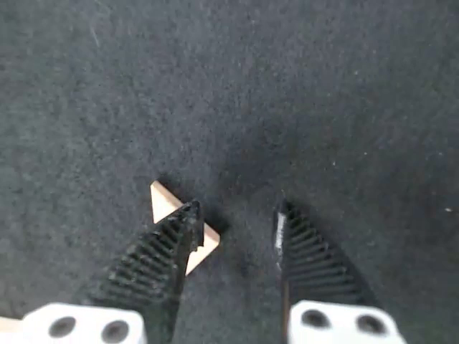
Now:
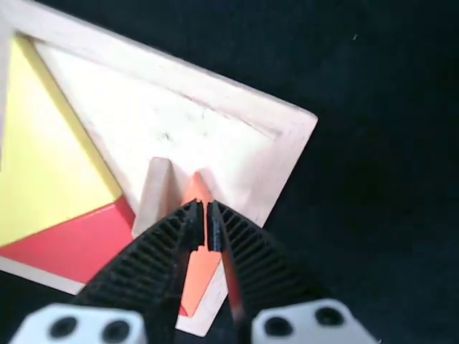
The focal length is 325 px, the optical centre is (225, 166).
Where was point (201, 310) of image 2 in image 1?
out of view
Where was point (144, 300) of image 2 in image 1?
on the gripper
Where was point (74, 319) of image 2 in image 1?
on the gripper
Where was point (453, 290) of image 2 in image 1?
out of view
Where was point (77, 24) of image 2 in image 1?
out of view
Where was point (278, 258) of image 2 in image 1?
on the gripper
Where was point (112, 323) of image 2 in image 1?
on the gripper
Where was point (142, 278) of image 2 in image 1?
on the gripper
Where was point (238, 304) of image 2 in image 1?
on the gripper
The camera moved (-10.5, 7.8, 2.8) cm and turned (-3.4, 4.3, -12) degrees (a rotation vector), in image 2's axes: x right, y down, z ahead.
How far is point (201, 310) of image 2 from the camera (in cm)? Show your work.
In image 1: out of view, so can't triangulate
Depth ≈ 15.6 cm
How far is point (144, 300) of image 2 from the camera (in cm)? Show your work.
In image 1: it moves with the camera, so can't triangulate
Depth ≈ 8.2 cm
